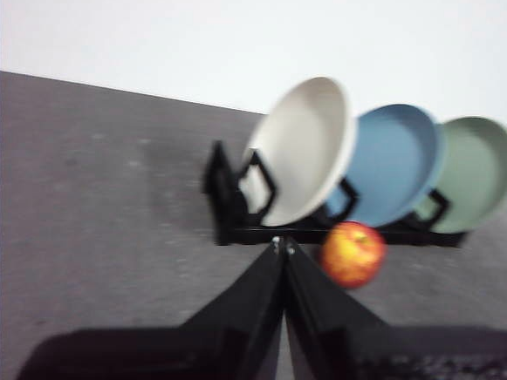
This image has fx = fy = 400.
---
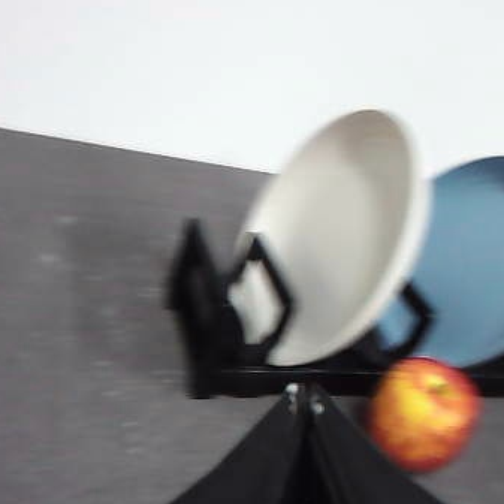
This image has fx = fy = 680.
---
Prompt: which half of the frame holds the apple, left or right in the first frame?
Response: right

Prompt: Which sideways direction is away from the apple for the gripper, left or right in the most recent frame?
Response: left

